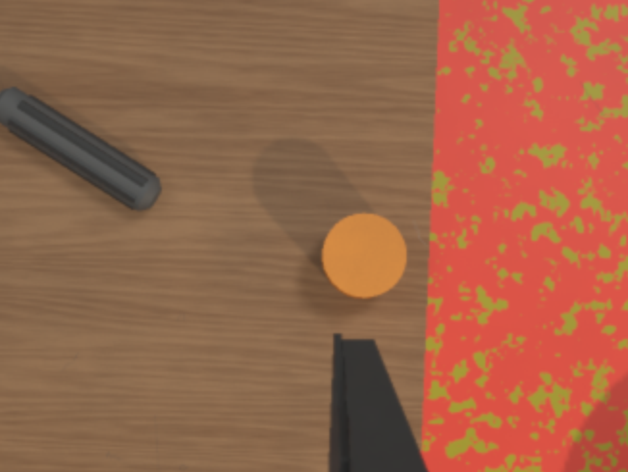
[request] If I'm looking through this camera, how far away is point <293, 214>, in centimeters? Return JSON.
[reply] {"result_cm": 42.9}
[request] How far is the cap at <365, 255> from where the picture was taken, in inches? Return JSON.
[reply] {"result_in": 15.9}
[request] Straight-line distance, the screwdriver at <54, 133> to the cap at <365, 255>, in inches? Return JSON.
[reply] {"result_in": 4.9}
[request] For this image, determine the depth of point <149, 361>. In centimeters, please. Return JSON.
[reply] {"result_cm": 42.6}
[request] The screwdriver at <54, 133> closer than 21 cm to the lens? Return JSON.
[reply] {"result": false}
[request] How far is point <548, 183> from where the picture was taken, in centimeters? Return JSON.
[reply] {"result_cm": 43.0}
